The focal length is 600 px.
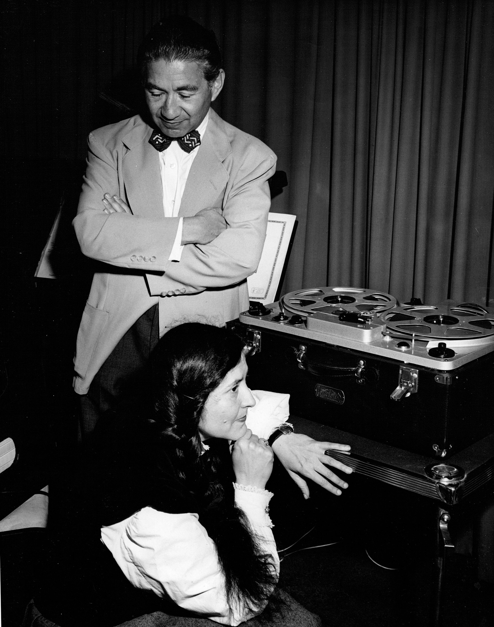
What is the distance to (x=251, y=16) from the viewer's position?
8.86ft

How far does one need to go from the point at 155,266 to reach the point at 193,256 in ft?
0.42

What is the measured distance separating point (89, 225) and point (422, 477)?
126 cm

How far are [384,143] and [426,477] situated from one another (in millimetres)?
1446

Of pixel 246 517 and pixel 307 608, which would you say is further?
pixel 307 608

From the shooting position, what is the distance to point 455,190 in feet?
7.48

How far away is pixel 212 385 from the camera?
1.37 meters

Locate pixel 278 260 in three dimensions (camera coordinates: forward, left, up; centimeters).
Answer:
(242, -13, 21)

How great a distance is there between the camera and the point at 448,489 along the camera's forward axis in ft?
4.36

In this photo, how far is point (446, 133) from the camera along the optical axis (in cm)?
223

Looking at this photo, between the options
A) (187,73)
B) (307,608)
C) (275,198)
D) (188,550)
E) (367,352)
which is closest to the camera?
(188,550)

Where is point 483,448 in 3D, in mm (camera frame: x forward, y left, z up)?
(1549, -613, -349)

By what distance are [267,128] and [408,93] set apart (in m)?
0.68

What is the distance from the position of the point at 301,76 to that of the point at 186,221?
1047 millimetres

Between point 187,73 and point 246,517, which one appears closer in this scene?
point 246,517

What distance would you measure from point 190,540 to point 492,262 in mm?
1590

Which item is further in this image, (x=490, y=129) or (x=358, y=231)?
(x=358, y=231)

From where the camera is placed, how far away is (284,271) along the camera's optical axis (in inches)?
95.7

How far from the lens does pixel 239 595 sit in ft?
4.03

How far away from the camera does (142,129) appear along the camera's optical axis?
211 centimetres

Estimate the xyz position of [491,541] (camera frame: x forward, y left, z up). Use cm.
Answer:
(230, -94, -88)

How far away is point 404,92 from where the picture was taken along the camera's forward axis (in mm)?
2297

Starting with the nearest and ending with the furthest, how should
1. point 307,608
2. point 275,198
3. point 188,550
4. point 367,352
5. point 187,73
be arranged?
point 188,550 < point 367,352 < point 187,73 < point 307,608 < point 275,198
